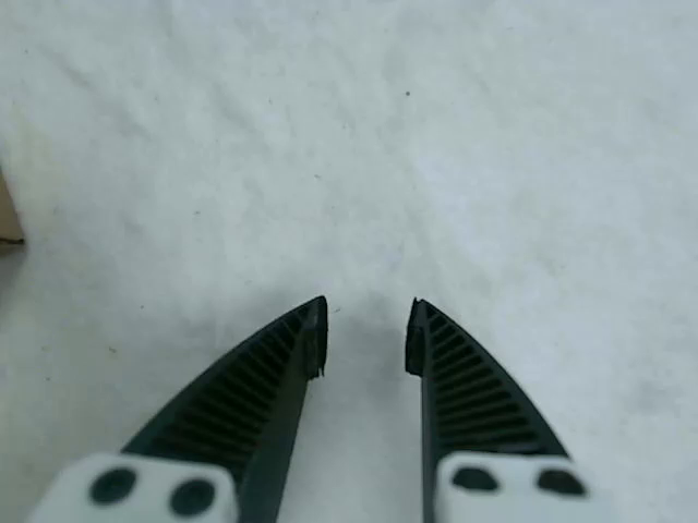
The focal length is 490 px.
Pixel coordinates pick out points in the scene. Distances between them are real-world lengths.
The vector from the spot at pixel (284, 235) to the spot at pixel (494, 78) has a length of 0.08 m.
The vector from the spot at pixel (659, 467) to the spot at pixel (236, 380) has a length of 0.12 m.
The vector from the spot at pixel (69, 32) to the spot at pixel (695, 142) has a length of 0.19 m.
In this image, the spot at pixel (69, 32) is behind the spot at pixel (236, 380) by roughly 0.05 m.
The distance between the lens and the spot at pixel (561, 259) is 0.14 m.
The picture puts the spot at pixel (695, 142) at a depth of 0.14 m.
